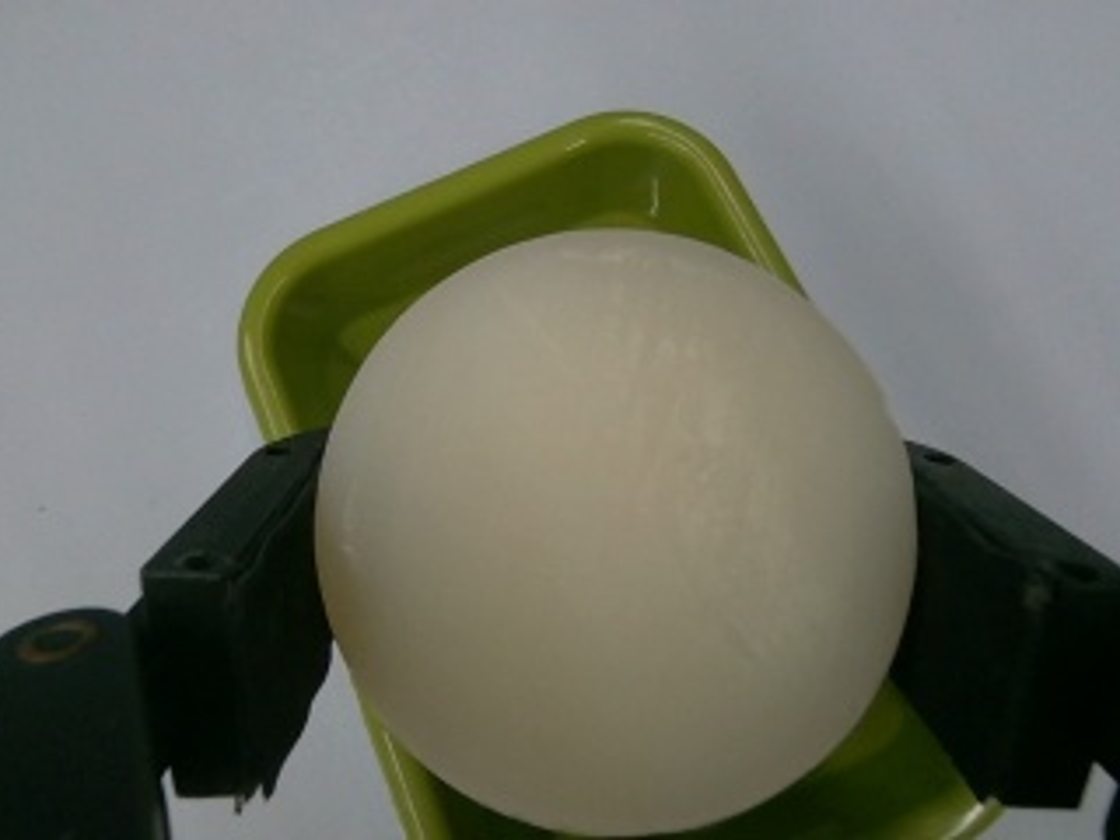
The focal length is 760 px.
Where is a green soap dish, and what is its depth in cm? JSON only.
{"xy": [621, 169], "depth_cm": 14.1}
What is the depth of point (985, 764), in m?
0.072
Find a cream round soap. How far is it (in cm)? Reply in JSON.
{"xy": [617, 540], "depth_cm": 6.9}
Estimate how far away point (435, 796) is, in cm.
11.2
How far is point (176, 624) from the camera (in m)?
0.064
